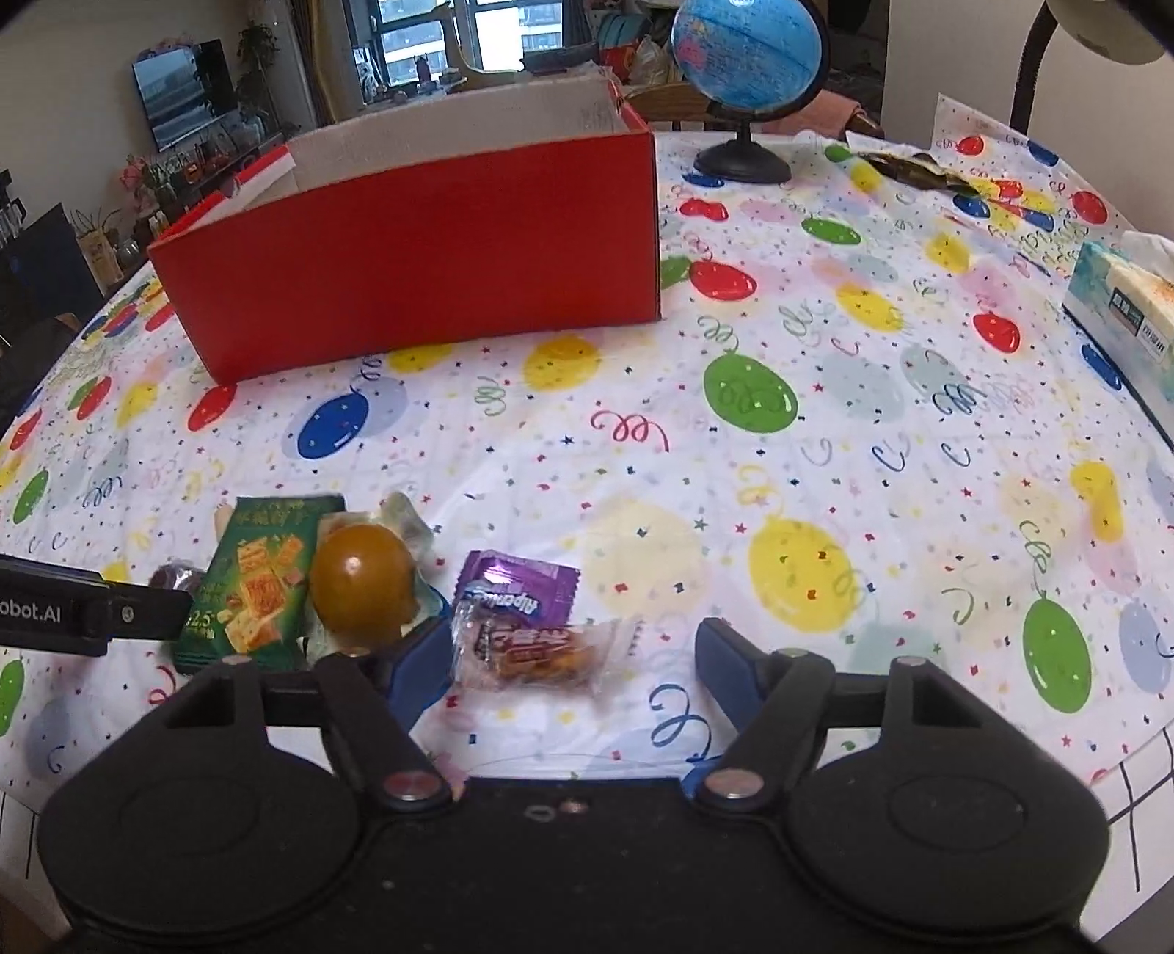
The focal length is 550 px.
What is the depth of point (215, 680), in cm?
7.3
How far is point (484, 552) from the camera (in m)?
0.189
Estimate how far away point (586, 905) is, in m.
0.040
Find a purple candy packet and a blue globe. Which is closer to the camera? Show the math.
Purple candy packet: at (527, 591), depth ≈ 18.0 cm
Blue globe: at (752, 54), depth ≈ 31.6 cm
Comparison: 18.0 < 31.6
Answer: purple candy packet
